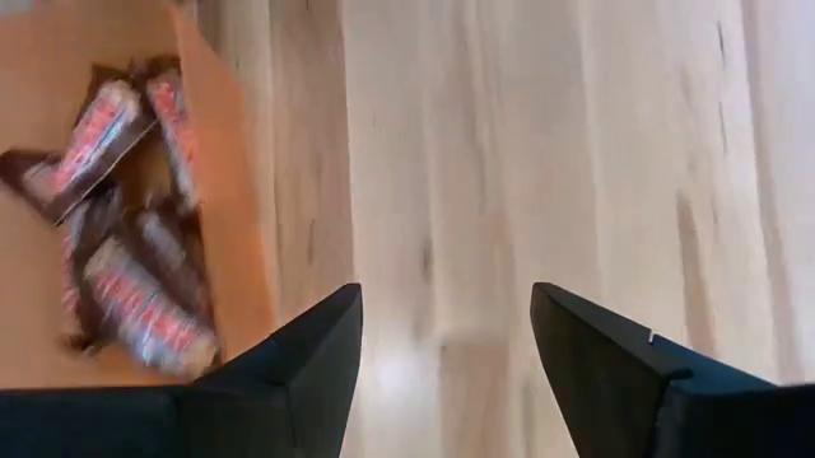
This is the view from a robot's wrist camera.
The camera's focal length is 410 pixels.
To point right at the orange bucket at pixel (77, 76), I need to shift 19.0 centimetres to the left and 5.6 centimetres up.
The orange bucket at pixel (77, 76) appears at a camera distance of 21.6 centimetres.
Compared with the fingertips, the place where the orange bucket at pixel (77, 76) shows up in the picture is higher.
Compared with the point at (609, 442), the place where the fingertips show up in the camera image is higher.
